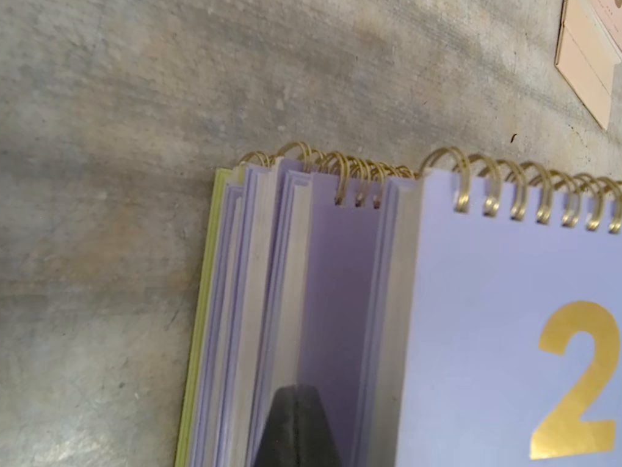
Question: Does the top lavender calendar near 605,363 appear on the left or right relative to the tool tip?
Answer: right

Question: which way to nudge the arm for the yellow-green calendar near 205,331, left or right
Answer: left

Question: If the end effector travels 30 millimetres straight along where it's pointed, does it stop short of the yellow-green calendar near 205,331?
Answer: yes

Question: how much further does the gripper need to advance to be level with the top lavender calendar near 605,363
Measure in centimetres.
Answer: 2.2

